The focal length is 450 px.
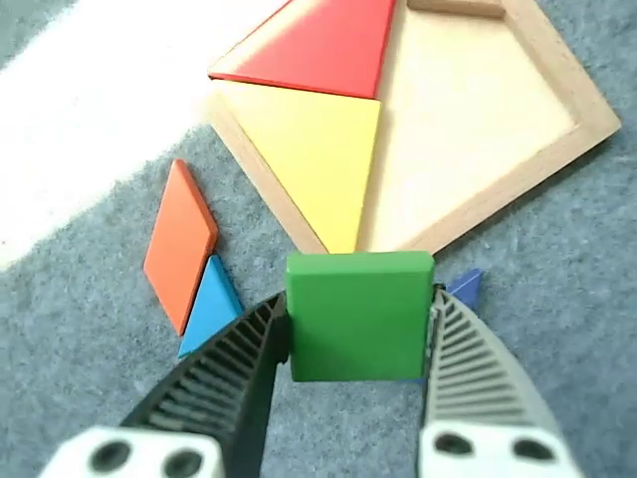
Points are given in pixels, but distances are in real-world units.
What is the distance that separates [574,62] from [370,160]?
78 mm

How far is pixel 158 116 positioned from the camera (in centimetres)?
19.5

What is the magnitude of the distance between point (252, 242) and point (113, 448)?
123 mm

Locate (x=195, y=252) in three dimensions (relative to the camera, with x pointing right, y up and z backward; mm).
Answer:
(-51, -6, -188)

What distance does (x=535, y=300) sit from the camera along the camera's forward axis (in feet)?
0.577

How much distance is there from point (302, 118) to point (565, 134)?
0.318 feet

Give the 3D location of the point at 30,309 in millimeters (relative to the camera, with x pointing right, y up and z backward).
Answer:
(-136, -33, -214)

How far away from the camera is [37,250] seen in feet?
0.690

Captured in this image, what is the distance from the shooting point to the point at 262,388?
0.098 m

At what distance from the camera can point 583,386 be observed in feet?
0.576

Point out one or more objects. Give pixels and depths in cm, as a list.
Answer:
- wooden tray (589, 112): 15.9 cm
- green square (360, 315): 11.5 cm
- light blue triangle (211, 300): 18.9 cm
- yellow triangle (310, 149): 17.6 cm
- orange parallelogram (180, 240): 18.9 cm
- red triangle (318, 45): 17.2 cm

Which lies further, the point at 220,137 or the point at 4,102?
the point at 4,102

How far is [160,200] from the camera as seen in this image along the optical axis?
19.8cm

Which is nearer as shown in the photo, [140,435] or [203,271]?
[140,435]

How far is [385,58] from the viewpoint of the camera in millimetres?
176

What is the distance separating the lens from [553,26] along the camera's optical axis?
0.548 feet

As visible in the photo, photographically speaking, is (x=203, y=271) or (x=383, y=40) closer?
(x=383, y=40)

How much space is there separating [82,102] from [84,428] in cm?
15.1
